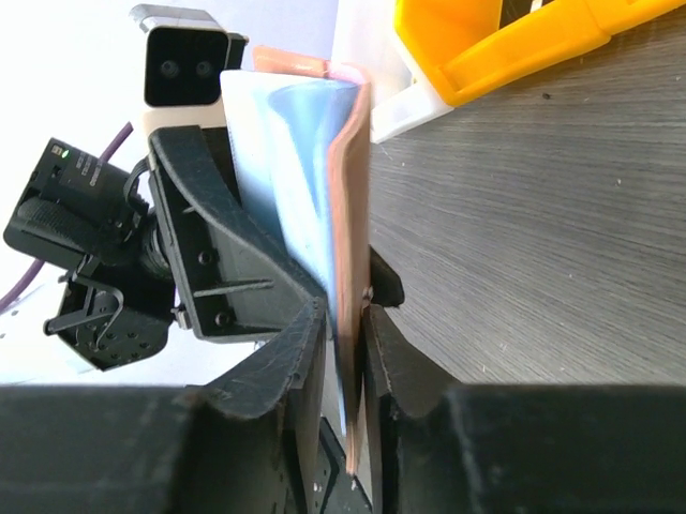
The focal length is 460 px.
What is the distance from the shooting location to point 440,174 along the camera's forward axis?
0.370 m

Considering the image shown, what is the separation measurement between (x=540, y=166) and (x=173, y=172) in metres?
0.204

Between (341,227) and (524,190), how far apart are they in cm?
19.2

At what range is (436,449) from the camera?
1.88 inches

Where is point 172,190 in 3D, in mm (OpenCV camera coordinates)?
(-77, -30, 210)

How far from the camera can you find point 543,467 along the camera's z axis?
0.031 m

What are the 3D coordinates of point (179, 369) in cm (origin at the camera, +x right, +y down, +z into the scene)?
(-27.3, 18.9, 77.6)

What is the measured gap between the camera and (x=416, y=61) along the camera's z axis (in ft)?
1.004

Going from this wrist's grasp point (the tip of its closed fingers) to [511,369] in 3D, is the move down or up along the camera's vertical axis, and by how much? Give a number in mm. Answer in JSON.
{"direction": "down", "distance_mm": 50}

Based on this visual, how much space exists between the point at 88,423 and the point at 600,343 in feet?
0.782

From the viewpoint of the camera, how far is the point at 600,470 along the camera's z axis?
31mm

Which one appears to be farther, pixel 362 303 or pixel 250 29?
pixel 250 29

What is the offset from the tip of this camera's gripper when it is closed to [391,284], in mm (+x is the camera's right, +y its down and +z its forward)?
(21, -6, 47)

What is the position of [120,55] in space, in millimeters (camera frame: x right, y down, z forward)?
(-303, -275, 633)

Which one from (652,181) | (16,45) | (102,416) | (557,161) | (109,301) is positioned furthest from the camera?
(16,45)

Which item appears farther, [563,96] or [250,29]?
[250,29]

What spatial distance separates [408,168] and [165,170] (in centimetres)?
25.4

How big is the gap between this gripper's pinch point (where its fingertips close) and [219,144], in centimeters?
12.1

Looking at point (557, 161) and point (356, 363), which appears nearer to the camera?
point (356, 363)

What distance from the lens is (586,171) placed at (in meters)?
0.242

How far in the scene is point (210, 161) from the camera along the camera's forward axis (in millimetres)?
208

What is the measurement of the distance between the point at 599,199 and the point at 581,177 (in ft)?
0.060

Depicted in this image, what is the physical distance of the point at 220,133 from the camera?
0.229 metres

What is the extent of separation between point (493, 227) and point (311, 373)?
233 mm

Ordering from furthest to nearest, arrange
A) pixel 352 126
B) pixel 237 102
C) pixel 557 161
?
pixel 557 161 → pixel 237 102 → pixel 352 126

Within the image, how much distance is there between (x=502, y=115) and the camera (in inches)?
12.22

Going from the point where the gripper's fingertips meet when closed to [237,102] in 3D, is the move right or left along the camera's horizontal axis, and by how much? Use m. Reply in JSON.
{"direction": "left", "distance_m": 0.037}
